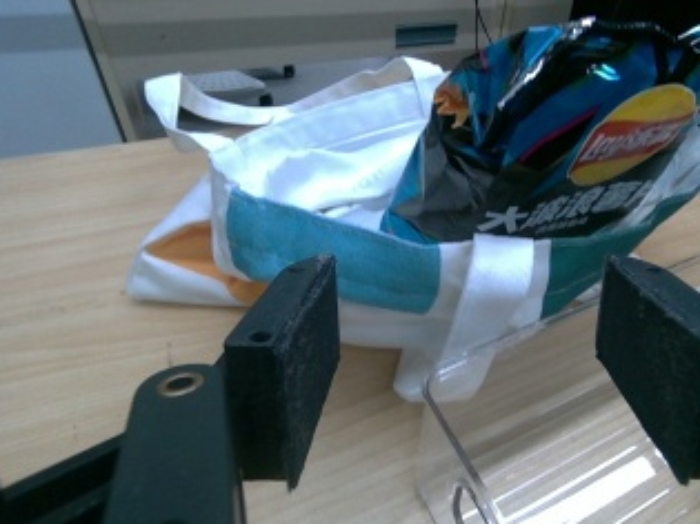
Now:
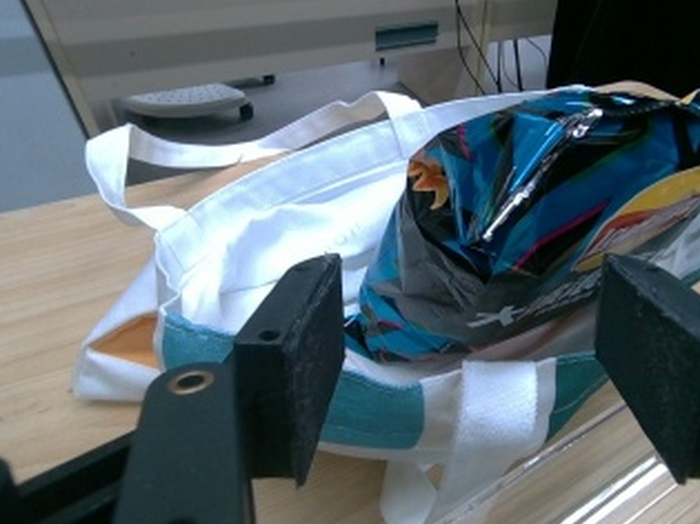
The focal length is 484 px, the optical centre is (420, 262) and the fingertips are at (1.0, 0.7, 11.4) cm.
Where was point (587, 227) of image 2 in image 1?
[580, 130]
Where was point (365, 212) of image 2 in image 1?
[387, 160]
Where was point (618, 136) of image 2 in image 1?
[608, 50]
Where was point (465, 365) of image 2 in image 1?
[476, 236]
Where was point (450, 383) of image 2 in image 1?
[462, 251]
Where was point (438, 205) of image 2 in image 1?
[458, 124]
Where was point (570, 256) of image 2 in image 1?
[565, 158]
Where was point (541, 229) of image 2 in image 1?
[541, 129]
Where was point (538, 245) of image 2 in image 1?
[538, 144]
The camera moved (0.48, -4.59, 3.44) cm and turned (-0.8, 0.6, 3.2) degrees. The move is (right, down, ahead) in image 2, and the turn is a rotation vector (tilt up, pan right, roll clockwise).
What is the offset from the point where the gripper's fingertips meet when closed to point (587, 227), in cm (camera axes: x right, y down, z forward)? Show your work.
Match in image 1: (580, 130)
Lens distortion: small
Without the rotation = (580, 130) rotated by (0.8, -0.6, -3.2) degrees = (567, 115)
Parallax in y = 115 - 227 = -112 px
Pixels from centre = 115 - 262 = -147 px
Depth = (focal length · move down - pixels from centre · move ahead) / parallax = (484 · (-4.59) - (-147) · 3.44) / (-112) = (-2221.56 - (-505.68)) / (-112) = -1715.88 / (-112) = 15.3 cm
Right of the camera = (x - centre x) · depth / focal length = (587 - 420) · 15.3 / 484 = 5.3 cm
Down from the camera = (y - centre y) · depth / focal length = (227 - 262) · 15.3 / 484 = -1.1 cm
Offset = (right, down, depth) - fingertips = (5.3, -1.1, 15.3) - (1.0, 0.7, 11.4) = (4.3, -1.8, 3.9) cm
Between the fingers? no
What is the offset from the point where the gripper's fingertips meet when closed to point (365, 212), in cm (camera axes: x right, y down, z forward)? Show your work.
Match in image 1: (387, 160)
Lens distortion: small
Without the rotation = (387, 160) rotated by (0.8, -0.6, -3.2) degrees = (376, 155)
Parallax in y = 155 - 212 = -57 px
Pixels from centre = 155 - 262 = -107 px
Depth = (focal length · move down - pixels from centre · move ahead) / parallax = (484 · (-4.59) - (-107) · 3.44) / (-57) = (-2221.56 - (-368.08)) / (-57) = -1853.48 / (-57) = 32.5 cm
Right of the camera = (x - centre x) · depth / focal length = (365 - 420) · 32.5 / 484 = -3.7 cm
Down from the camera = (y - centre y) · depth / focal length = (212 - 262) · 32.5 / 484 = -3.4 cm
Offset = (right, down, depth) - fingertips = (-3.7, -3.4, 32.5) - (1.0, 0.7, 11.4) = (-4.7, -4.1, 21.1) cm
Between the fingers? no
